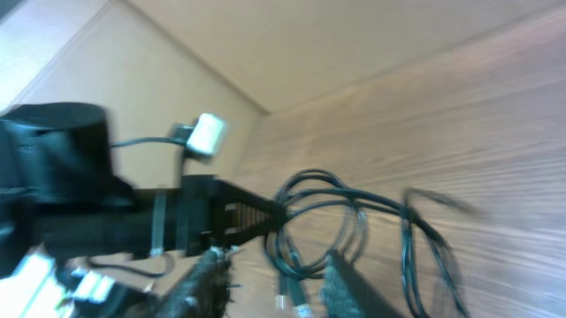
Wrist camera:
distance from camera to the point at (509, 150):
40.3 cm
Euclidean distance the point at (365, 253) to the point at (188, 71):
92.1 cm
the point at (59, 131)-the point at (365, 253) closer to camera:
the point at (59, 131)
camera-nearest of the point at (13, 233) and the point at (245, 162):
the point at (13, 233)
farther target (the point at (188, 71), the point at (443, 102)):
the point at (188, 71)
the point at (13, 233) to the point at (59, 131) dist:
8.6 cm
